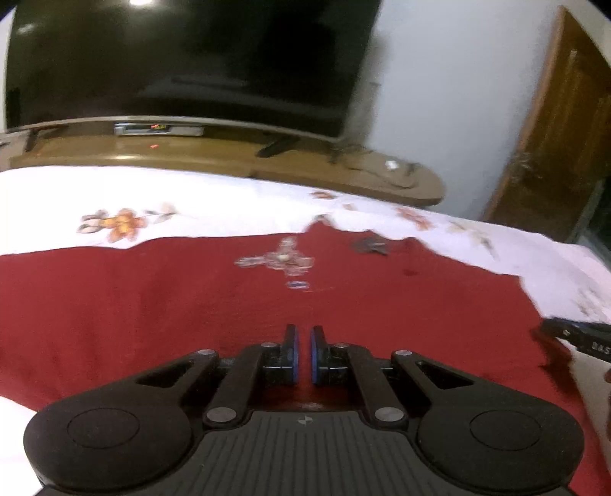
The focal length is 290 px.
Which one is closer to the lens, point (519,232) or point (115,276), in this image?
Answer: point (115,276)
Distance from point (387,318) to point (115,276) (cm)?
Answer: 21.5 cm
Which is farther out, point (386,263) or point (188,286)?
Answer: point (386,263)
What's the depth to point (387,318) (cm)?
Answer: 22.2 cm
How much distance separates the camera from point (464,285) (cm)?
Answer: 28.8 cm
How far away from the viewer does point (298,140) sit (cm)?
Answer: 83.5 cm
